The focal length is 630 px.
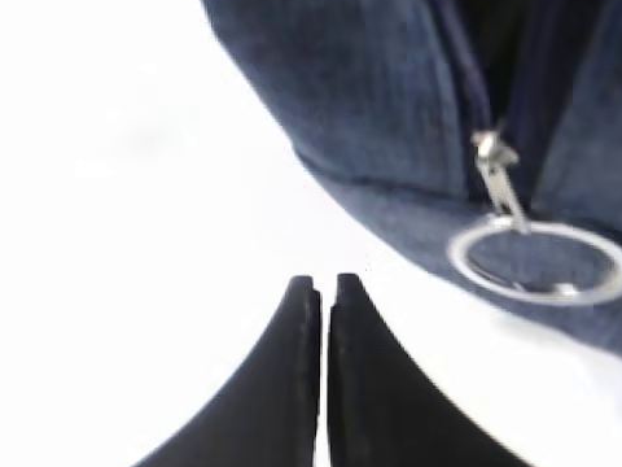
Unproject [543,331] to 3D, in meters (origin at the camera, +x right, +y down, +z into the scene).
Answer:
(0.070, 0.029, 0.194)

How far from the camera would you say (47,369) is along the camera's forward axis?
262 millimetres

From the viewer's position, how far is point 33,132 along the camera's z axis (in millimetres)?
320

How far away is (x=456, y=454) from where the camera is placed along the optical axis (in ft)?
0.220

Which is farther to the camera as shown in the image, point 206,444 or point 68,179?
point 68,179

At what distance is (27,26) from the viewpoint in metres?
0.356

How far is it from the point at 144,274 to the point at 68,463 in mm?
73

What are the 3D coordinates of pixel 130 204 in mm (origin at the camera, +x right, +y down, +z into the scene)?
(-78, -13, 278)

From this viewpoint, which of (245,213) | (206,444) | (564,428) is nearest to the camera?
(206,444)

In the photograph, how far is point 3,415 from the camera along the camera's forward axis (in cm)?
26.2

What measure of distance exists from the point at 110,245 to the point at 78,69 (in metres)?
0.109

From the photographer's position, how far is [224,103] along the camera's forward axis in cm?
27.9

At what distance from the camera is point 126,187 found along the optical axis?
283 millimetres

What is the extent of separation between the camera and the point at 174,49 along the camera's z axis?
304 millimetres

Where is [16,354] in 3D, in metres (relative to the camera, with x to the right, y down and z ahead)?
(-0.121, 0.049, 0.271)

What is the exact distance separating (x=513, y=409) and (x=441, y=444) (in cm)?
13.3

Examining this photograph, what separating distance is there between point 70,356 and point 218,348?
0.066m

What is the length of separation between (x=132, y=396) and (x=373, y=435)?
190 mm

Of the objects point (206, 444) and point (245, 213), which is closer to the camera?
point (206, 444)

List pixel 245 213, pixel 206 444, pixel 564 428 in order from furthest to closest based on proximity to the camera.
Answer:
pixel 245 213 → pixel 564 428 → pixel 206 444

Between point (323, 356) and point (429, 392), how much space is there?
0.026 meters

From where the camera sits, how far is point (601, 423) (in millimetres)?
181

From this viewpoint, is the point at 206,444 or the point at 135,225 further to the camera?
the point at 135,225
